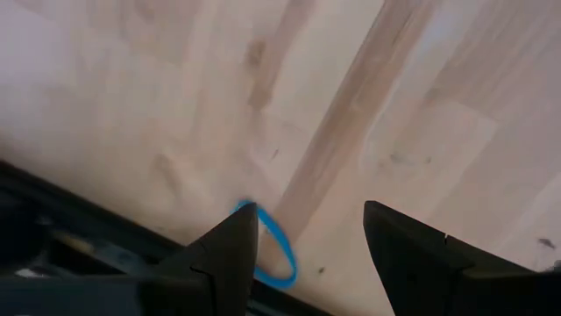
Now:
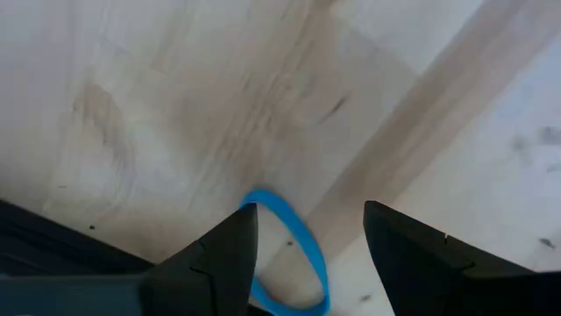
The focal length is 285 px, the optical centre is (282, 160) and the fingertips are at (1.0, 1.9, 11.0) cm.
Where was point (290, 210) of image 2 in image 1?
[262, 210]
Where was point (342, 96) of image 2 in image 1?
[276, 148]
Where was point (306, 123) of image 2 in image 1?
[262, 163]
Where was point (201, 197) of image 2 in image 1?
[216, 207]
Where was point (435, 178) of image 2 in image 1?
[341, 186]
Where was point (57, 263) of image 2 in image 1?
[146, 246]
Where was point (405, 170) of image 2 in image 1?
[321, 183]
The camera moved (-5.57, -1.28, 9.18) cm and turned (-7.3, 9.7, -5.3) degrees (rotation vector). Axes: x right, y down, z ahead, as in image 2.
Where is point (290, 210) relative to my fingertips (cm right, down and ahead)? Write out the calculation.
Same point in image 1: (262, 210)
Lens distortion: small
Without the rotation = (262, 210) rotated by (7.3, -9.7, 5.3) degrees = (210, 170)
Parallax in x = 210 - 290 = -80 px
Pixels from centre = 210 - 282 = -72 px
Depth = (focal length × move right - pixels from centre × move ahead) / parallax = (285 × (-5.57) - (-72) × 9.18) / (-80) = (-1587.45 - (-660.96)) / (-80) = -926.49 / (-80) = 11.6 cm
Right of the camera = (x - centre x) × depth / focal length = (290 - 282) × 11.6 / 285 = 0.3 cm
Down from the camera = (y - centre y) × depth / focal length = (210 - 160) × 11.6 / 285 = 2.0 cm
Offset = (right, down, depth) - fingertips = (0.3, 2.0, 11.6) - (1.0, 1.9, 11.0) = (-0.7, 0.1, 0.6) cm
If I closed now, would that point be between the fingertips? maybe
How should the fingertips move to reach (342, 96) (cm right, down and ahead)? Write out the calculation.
Same point in image 1: (276, 148)
Lens distortion: small
Without the rotation = (276, 148) rotated by (7.3, -9.7, 5.3) degrees = (230, 108)
Parallax in x = 230 - 342 = -112 px
Pixels from centre = 230 - 282 = -52 px
Depth = (focal length × move right - pixels from centre × move ahead) / parallax = (285 × (-5.57) - (-52) × 9.18) / (-112) = (-1587.45 - (-477.36)) / (-112) = -1110.09 / (-112) = 9.9 cm
Right of the camera = (x - centre x) × depth / focal length = (342 - 282) × 9.9 / 285 = 2.1 cm
Down from the camera = (y - centre y) × depth / focal length = (96 - 160) × 9.9 / 285 = -2.2 cm
Offset = (right, down, depth) - fingertips = (2.1, -2.2, 9.9) - (1.0, 1.9, 11.0) = (1.1, -4.1, -1.1) cm
If I closed now, would that point be between the fingertips? no
